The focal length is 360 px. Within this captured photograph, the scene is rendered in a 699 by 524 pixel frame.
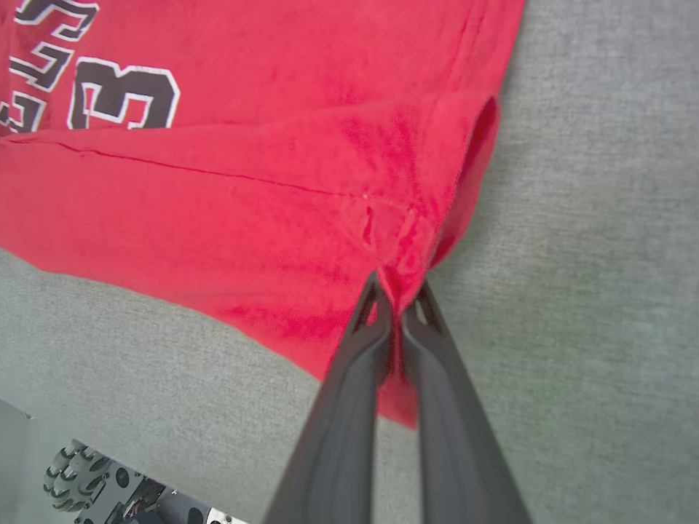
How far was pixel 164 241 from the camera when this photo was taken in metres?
0.171

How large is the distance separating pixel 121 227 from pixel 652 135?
21.8cm

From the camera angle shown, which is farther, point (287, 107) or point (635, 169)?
point (287, 107)

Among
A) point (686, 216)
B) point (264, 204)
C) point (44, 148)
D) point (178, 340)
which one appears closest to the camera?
point (686, 216)

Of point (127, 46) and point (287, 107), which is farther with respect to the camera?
point (127, 46)

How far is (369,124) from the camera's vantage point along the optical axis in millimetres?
120

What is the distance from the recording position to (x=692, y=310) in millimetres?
92

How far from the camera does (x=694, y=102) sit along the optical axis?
0.300 feet

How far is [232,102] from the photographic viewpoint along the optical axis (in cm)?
16.1

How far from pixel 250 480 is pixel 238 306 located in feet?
0.260

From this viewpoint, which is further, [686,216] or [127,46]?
[127,46]

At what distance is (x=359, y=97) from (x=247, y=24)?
6.7cm

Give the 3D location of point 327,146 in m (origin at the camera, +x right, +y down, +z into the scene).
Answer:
(-0.008, -0.041, 0.129)

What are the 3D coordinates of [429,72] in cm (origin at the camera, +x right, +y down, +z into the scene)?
(2.8, -6.7, 12.2)

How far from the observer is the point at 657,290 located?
0.096 meters

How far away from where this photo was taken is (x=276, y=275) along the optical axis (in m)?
0.148

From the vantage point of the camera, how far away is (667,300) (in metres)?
0.095

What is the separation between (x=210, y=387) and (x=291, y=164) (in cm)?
10.8

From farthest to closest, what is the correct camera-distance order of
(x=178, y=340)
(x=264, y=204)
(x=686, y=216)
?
1. (x=178, y=340)
2. (x=264, y=204)
3. (x=686, y=216)

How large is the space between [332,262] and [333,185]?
0.091ft

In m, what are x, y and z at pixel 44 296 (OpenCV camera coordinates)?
(-0.173, 0.020, 0.218)

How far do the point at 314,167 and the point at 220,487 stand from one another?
0.501 feet

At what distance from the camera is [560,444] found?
0.109 meters
